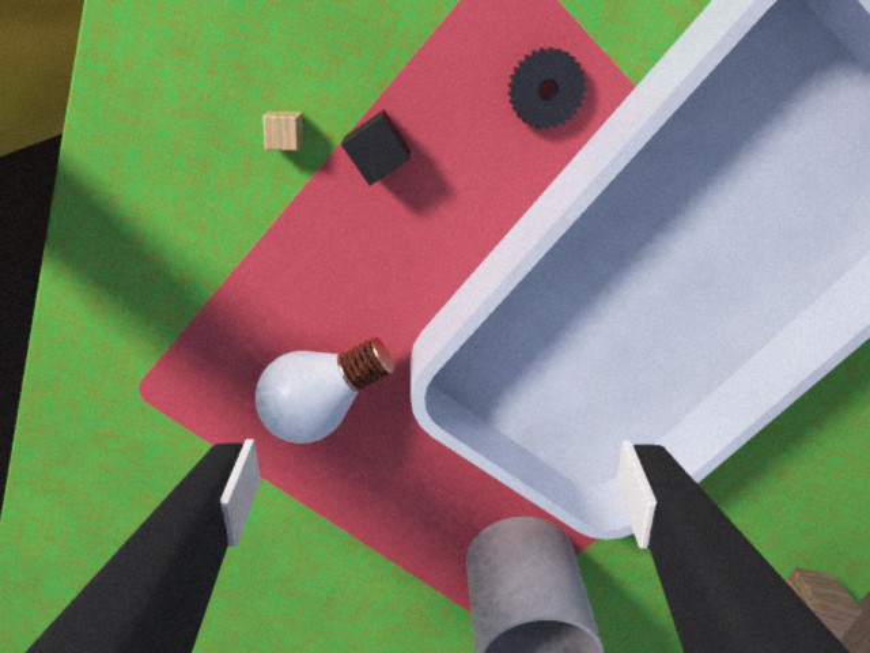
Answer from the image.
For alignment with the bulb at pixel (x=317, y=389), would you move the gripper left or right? Left
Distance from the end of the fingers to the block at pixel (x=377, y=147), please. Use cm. 26.8 cm
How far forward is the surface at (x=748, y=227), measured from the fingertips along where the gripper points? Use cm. 29.7 cm
